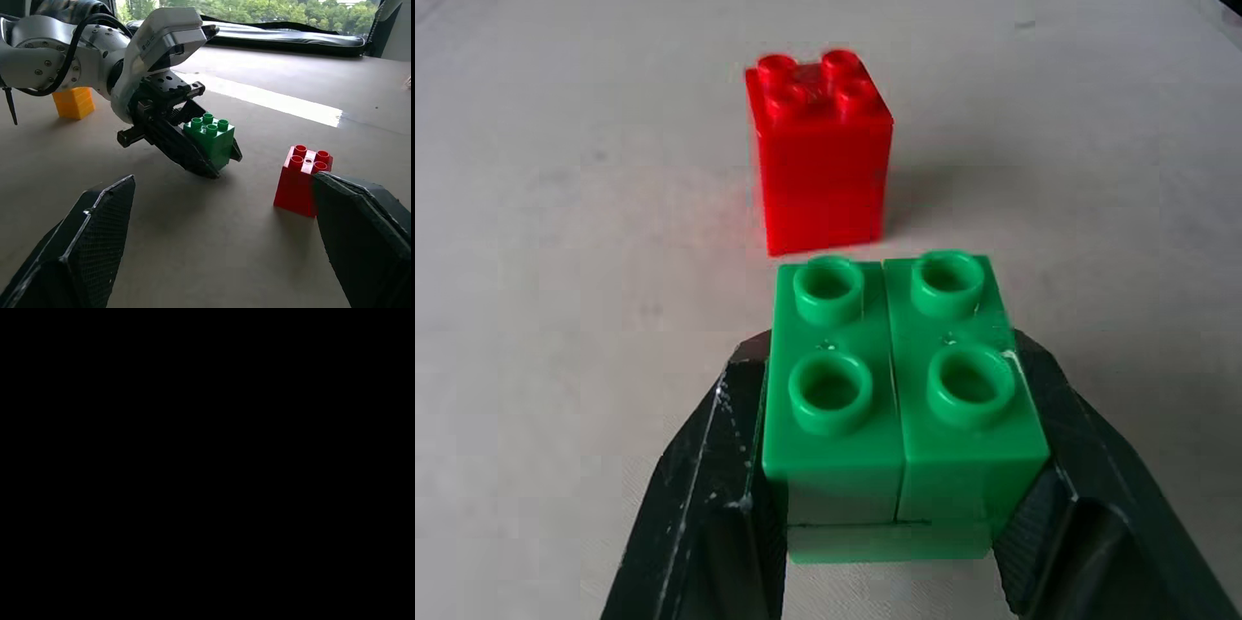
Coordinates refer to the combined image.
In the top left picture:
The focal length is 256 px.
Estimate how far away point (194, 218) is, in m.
0.18
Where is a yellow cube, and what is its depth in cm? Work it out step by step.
Location: (73, 102)
Opposite edges: (57, 108), (92, 100)
Size in the image = sqrt((92 - 57)**2 + (108 - 100)**2) = 36 px
Real size ~ 4.2 cm
Distance from the camera = focal length * real size / size in the image = 256 * 4.2 / 36 = 29.9 cm
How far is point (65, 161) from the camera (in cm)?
24.0
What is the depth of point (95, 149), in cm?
25.6
